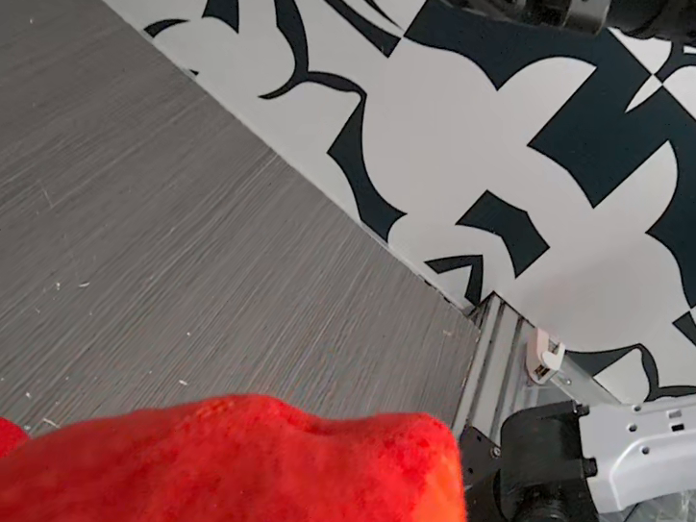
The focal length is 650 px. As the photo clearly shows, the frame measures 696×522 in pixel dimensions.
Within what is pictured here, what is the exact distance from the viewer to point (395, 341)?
651 mm

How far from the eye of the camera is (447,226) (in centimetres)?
77.6

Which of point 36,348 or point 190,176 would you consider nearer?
point 36,348

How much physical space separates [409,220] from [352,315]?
0.629 feet

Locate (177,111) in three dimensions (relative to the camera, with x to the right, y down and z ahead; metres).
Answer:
(-0.165, -0.133, 0.682)

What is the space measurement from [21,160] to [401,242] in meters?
0.42

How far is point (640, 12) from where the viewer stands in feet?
0.80

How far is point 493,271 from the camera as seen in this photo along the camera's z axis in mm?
782

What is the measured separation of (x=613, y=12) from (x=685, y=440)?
0.28m

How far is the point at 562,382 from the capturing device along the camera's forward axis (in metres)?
0.76

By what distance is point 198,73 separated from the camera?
2.609 feet

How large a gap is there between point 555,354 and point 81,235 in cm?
51.6

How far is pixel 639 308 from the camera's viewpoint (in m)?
0.73

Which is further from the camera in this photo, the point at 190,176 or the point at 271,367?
the point at 190,176

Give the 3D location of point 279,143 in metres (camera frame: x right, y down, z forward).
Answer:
(-0.077, -0.125, 0.802)

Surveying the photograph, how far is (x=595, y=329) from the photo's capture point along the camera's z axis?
77.0 centimetres

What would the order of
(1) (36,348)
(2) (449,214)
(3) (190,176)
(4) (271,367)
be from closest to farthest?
1. (1) (36,348)
2. (4) (271,367)
3. (3) (190,176)
4. (2) (449,214)

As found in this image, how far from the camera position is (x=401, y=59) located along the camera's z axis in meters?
0.70

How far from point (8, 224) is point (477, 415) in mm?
445

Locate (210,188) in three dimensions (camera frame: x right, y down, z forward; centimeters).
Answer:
(-12.7, -6.0, 64.0)

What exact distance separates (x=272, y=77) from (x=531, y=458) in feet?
1.64

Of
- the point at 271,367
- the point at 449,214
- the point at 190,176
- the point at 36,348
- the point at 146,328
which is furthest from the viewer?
the point at 449,214
